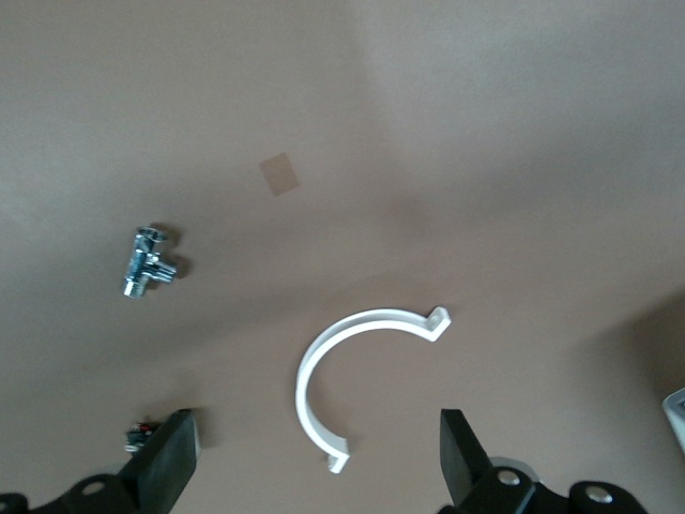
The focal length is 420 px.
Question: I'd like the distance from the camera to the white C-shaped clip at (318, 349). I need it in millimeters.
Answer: 378

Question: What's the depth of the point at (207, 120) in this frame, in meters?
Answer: 0.322

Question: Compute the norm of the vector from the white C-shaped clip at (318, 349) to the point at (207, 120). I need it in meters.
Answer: 0.215

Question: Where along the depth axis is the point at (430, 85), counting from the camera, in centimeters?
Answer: 33.1

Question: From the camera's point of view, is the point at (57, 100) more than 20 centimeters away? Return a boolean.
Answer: true

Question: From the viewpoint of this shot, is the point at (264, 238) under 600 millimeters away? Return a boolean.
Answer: true

